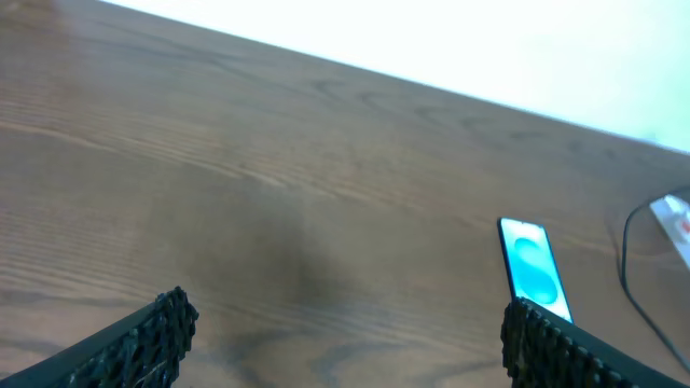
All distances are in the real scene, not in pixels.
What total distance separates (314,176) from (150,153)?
216 millimetres

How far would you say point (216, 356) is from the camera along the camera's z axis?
0.329 meters

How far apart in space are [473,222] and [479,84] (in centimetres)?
34.1

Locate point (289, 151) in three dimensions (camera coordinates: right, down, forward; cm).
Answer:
(-8.5, -6.3, 51.3)

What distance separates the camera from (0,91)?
46.2 cm

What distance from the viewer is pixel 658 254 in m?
0.559

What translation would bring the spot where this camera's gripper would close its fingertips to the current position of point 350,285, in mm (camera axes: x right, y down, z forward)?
(4, 71, 310)

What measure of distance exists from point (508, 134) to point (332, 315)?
0.505m

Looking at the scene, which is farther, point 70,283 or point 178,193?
point 178,193

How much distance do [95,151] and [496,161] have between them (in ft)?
1.982

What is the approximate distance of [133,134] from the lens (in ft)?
1.531

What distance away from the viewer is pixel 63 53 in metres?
0.534

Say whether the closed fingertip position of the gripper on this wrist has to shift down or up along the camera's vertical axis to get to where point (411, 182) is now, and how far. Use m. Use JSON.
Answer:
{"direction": "up", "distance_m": 0.051}

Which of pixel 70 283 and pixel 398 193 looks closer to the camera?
pixel 70 283

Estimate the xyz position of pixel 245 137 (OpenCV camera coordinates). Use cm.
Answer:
(-14.9, -8.3, 51.0)

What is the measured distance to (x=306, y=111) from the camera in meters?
0.579

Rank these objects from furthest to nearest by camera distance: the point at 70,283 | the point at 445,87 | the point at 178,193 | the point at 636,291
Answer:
the point at 445,87 > the point at 636,291 > the point at 178,193 > the point at 70,283

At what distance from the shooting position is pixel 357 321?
1.252 feet

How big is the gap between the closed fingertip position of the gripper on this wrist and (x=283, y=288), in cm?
30.5

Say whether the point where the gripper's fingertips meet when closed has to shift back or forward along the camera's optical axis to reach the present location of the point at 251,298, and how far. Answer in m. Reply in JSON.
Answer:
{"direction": "forward", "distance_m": 0.274}

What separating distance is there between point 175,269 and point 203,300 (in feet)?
0.153

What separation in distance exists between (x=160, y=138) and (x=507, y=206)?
0.519 m

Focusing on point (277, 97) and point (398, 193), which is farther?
point (277, 97)

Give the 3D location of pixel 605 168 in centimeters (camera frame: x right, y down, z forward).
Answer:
(50.5, -5.0, 68.1)

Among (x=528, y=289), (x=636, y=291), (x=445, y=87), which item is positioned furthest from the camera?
(x=445, y=87)

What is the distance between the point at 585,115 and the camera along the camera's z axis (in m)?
0.760

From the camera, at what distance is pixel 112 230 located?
1.245ft
